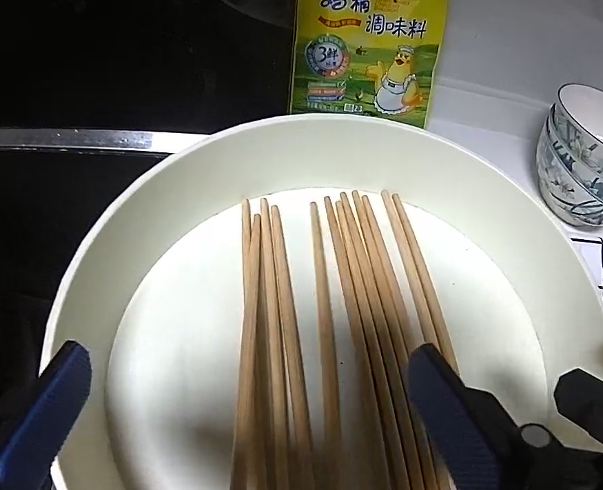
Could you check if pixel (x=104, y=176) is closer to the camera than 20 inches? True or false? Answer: True.
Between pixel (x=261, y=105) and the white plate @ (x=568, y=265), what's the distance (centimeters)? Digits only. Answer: 23.7
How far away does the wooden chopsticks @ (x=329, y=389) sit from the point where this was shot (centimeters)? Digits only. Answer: 21.5
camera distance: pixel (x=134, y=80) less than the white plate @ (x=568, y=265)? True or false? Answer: False.
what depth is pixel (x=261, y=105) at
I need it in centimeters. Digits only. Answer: 29.9
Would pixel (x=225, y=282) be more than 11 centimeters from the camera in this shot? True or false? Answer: True.
